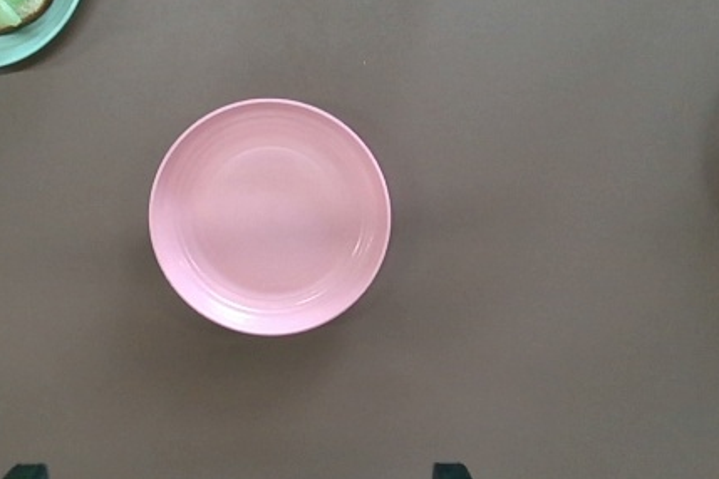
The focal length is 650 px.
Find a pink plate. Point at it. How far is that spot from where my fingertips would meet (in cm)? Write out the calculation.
Where the fingertips would meet: pixel (242, 478), depth ≈ 16.4 cm
Pink plate: pixel (268, 216), depth ≈ 55.6 cm
Forward = object depth - fingertip depth = 55.6 - 16.4 = 39.2 cm
Right of the fingertips ≈ -0.2 cm
Down from the fingertips ≈ -7.6 cm
Total distance = √(forward² + right² + down²) = √(39.2² + (-0.2)² + (-7.6)²) = 39.9 cm
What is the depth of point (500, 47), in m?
0.523
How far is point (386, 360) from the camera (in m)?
0.583
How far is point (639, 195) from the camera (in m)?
0.546
